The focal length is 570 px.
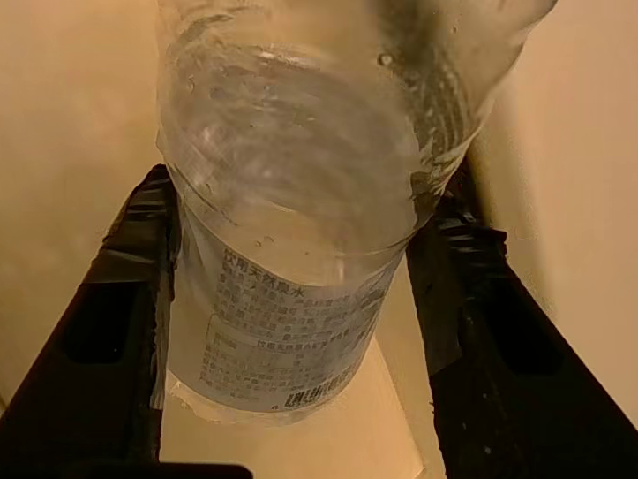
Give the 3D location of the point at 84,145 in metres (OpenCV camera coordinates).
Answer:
(-0.100, -0.040, 0.232)

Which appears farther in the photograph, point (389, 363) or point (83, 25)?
point (389, 363)

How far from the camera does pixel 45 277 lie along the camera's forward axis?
233 millimetres

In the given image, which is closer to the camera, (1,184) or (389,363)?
(1,184)

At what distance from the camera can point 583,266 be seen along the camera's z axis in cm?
24.8

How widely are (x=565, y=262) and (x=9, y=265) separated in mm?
224

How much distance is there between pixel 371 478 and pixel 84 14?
32.2 cm

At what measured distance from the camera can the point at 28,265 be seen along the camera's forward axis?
0.227 meters

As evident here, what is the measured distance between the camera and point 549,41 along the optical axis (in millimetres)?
214

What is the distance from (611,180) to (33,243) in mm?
245

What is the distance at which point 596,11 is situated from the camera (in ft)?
0.756

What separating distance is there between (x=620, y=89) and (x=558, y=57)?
0.050 m

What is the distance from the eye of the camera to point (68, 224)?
0.235 metres

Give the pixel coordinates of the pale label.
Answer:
[279,342]

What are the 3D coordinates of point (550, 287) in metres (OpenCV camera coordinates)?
(0.087, 0.018, 0.232)

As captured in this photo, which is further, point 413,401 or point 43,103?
point 413,401

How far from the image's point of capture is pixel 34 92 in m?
0.216

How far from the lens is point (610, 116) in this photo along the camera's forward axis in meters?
0.248
